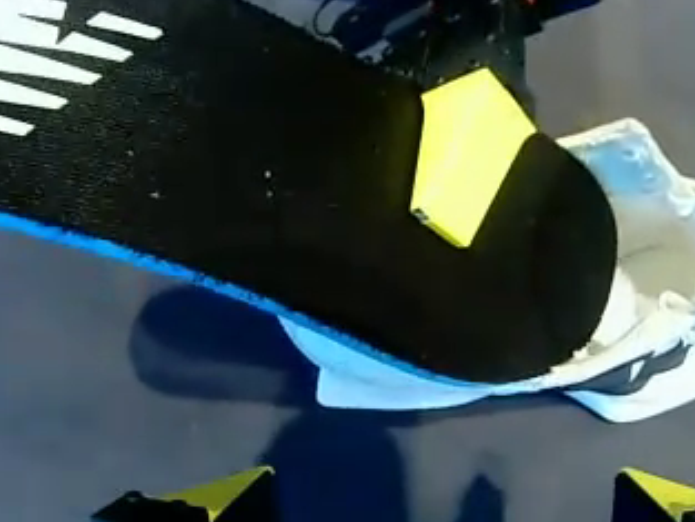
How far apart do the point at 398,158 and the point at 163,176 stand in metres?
0.052

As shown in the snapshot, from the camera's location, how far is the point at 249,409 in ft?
0.725

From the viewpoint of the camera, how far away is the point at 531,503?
0.200 m

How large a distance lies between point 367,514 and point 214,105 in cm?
19.7

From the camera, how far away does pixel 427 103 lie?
0.113 m

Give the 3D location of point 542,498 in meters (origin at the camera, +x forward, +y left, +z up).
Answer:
(0.201, -0.096, -0.121)

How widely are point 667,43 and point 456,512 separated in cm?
40.6

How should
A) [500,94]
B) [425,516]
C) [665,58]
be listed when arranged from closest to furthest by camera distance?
[500,94] < [425,516] < [665,58]

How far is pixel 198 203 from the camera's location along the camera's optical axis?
0.238 ft

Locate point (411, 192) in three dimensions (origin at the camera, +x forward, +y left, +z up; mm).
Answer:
(103, -14, 15)

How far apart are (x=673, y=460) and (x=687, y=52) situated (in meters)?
0.348

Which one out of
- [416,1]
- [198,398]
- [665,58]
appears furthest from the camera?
[665,58]

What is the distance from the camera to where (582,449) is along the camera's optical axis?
0.208 metres

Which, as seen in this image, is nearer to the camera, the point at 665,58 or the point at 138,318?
the point at 138,318

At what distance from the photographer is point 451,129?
0.107 meters

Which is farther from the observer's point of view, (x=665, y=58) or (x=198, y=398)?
(x=665, y=58)

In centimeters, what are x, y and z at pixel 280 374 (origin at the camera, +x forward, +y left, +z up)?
(22.6, 3.4, -5.5)

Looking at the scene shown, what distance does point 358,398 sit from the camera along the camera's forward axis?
0.698 feet

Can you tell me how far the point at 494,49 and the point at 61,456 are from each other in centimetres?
27.9

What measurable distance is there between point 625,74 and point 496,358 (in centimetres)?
30.1

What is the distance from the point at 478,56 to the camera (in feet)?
0.363

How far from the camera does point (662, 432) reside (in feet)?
0.681
